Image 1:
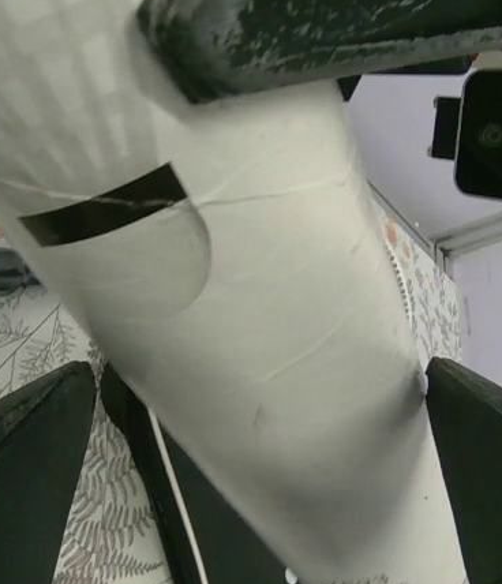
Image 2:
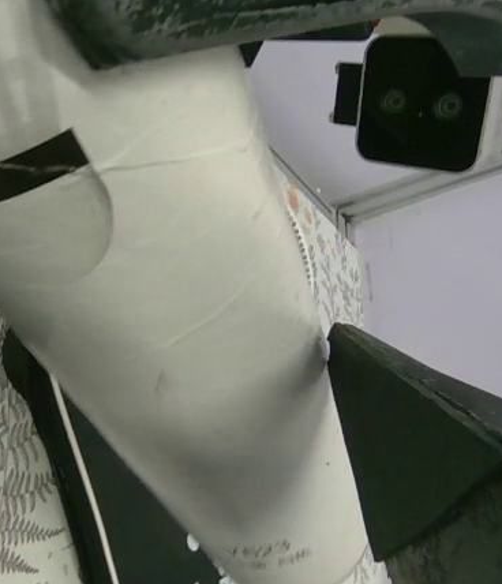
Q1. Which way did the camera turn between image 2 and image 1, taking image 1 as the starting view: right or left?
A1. right

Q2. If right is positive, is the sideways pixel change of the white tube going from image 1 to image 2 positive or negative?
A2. negative

